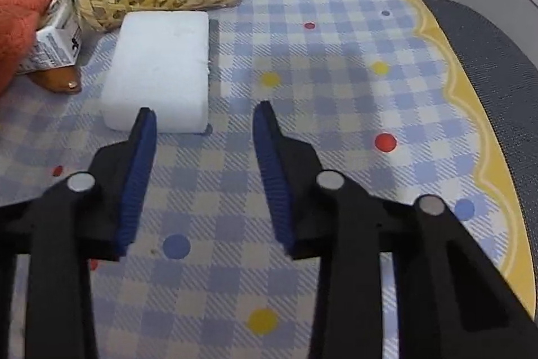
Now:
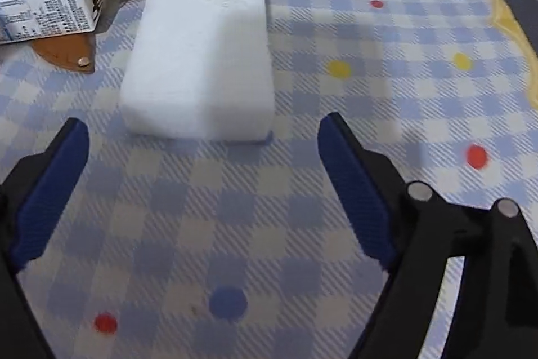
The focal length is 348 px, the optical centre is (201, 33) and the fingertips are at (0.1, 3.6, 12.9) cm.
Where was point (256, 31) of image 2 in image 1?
[200, 52]
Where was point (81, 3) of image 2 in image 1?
[61, 44]
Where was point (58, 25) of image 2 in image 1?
[46, 62]
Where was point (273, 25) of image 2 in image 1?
[219, 48]
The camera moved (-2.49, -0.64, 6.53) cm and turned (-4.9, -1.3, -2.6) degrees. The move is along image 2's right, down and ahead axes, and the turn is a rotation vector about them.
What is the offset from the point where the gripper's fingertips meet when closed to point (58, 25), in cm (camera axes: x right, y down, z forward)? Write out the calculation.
Match in image 1: (46, 62)
Lens distortion: too large to triangulate
Depth ≈ 21.4 cm
Right of the camera ≈ -9.3 cm
Down from the camera ≈ -0.5 cm
From the fingertips = (right, down, depth) − fingertips = (-9.3, -0.5, 21.4) − (0.1, 3.6, 12.9) = (-9.4, -4.1, 8.5) cm
If I closed now, would that point be between the fingertips? no
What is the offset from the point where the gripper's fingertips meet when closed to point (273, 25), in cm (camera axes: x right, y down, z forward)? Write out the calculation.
Match in image 1: (219, 48)
Lens distortion: small
Corrected for the turn = (219, 48) rotated by (4.9, 1.3, 2.6) degrees = (227, 19)
Parallax in x = 227 − 273 = -46 px
Pixels from centre = 227 − 201 = 26 px
Depth = (focal length × move right − pixels from centre × move ahead) / parallax = (348 × (-2.49) − 26 × 6.53) / (-46) = (-866.52 − 169.78) / (-46) = -1036.3 / (-46) = 22.5 cm
Right of the camera = (x − centre x) × depth / focal length = (273 − 201) × 22.5 / 348 = 4.7 cm
Down from the camera = (y − centre y) × depth / focal length = (25 − 33) × 22.5 / 348 = -0.5 cm
From the fingertips = (right, down, depth) − fingertips = (4.7, -0.5, 22.5) − (0.1, 3.6, 12.9) = (4.6, -4.1, 9.6) cm
If I closed now, would that point be between the fingertips? no
